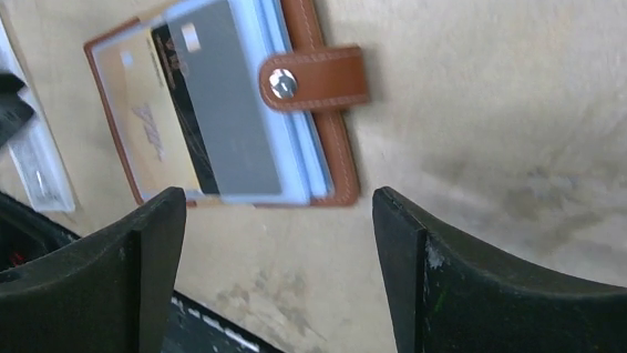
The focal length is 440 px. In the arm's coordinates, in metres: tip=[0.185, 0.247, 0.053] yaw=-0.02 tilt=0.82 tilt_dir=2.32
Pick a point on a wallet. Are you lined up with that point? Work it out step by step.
Wallet: at (327, 83)
Spot straight below the gripper: (330, 166)
Gap right in the image ≈ 0.003 m
Gap up in the image ≈ 0.036 m
Image right, in the arm's axes = (cos(yaw), sin(yaw)) = (cos(-0.02), sin(-0.02)) = (1.000, -0.020)
Image up, in the arm's axes = (-sin(yaw), cos(yaw)) = (0.020, 1.000)
Move = gap right · image right + gap up · image up = 0.003 · (1.000, -0.020) + 0.036 · (0.020, 1.000) = (0.004, 0.036) m
Target = tip + move = (0.185, 0.247) + (0.004, 0.036) = (0.189, 0.283) m
Distance to move = √(0.004² + 0.036²) = 0.036 m
Lined up (within 0.02 m)? 0.036 ≥ 0.02, so no
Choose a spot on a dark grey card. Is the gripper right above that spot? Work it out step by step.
Dark grey card: at (206, 41)
Spot straight below the gripper: (330, 166)
Gap right in the image ≈ -0.058 m
Gap up in the image ≈ 0.047 m
Image right, in the arm's axes = (cos(yaw), sin(yaw)) = (cos(-0.02), sin(-0.02)) = (1.000, -0.020)
Image up, in the arm's axes = (-sin(yaw), cos(yaw)) = (0.020, 1.000)
Move = gap right · image right + gap up · image up = -0.058 · (1.000, -0.020) + 0.047 · (0.020, 1.000) = (-0.057, 0.048) m
Target = tip + move = (0.185, 0.247) + (-0.057, 0.048) = (0.128, 0.295) m
Distance to move = √((-0.057)² + 0.048²) = 0.075 m
Lined up (within 0.02 m)? 0.075 ≥ 0.02, so no
